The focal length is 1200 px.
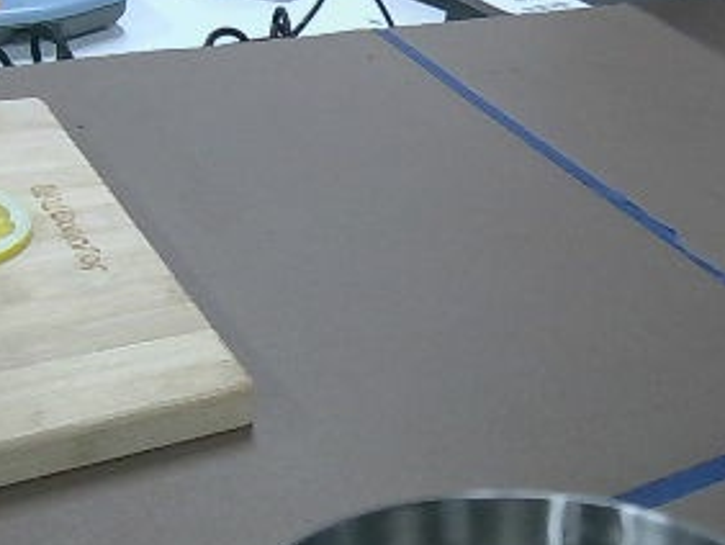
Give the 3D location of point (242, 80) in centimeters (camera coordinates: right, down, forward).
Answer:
(-6.4, -10.3, 65.2)

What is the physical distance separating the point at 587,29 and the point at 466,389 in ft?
1.38

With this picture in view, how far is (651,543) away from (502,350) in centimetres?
31.9

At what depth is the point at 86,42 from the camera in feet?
3.07

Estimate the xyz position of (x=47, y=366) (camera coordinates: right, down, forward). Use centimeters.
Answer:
(-10.2, 3.1, 39.1)

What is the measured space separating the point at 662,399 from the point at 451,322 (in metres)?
0.09

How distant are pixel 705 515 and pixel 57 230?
26.1 cm

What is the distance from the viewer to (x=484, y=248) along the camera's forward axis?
525 millimetres

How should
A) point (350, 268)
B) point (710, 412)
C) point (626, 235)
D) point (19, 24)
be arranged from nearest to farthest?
1. point (710, 412)
2. point (350, 268)
3. point (626, 235)
4. point (19, 24)

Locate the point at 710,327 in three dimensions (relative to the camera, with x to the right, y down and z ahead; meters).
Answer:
(0.144, 0.023, 0.489)

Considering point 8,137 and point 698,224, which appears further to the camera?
point 698,224

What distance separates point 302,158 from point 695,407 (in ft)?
0.77

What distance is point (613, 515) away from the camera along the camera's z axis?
14.1cm

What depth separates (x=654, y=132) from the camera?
2.152 feet

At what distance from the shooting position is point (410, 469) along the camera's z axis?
39.2 centimetres

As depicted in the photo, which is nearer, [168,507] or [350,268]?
[168,507]

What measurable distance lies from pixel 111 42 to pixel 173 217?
1.530 feet

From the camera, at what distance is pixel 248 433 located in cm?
39.9

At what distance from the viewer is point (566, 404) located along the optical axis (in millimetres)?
433

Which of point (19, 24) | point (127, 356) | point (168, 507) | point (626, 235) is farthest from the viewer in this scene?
point (19, 24)

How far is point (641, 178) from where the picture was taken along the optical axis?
0.61 meters

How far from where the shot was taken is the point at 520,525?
0.14 metres

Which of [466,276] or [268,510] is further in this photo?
[466,276]
